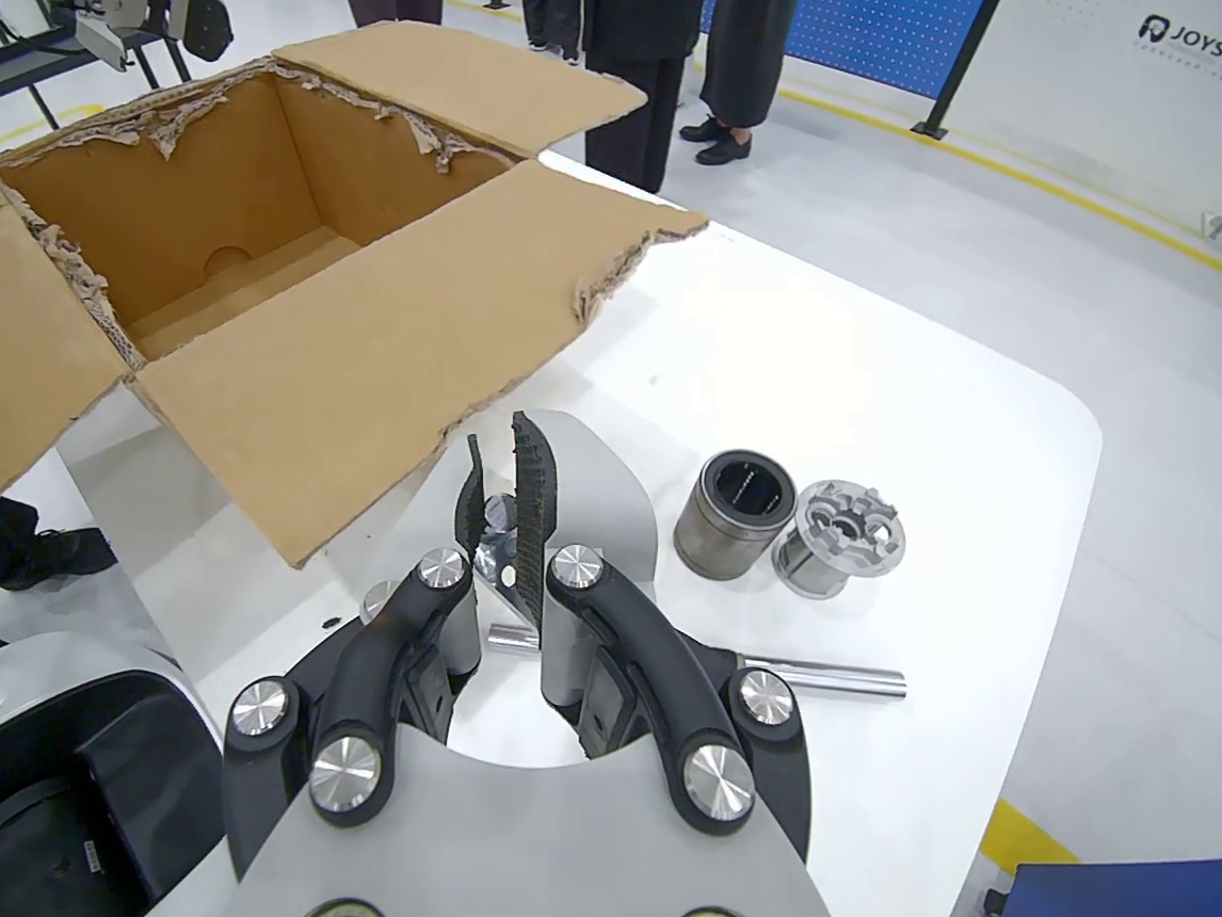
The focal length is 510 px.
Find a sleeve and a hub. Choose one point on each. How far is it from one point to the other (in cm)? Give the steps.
Sleeve: at (733, 513), depth ≈ 25.6 cm
Hub: at (836, 535), depth ≈ 26.0 cm
Difference across the image ≈ 5.8 cm
Depth difference = 26.0 - 25.6 = 0.4 cm
Straight-line distance = √(difference across the image² + depth difference²) = √(5.8² + 0.4²) = 5.8 cm
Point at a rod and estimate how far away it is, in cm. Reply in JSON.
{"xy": [826, 678], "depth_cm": 26.3}
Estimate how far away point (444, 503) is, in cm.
10.3
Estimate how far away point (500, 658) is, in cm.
28.4
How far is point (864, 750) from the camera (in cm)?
25.3
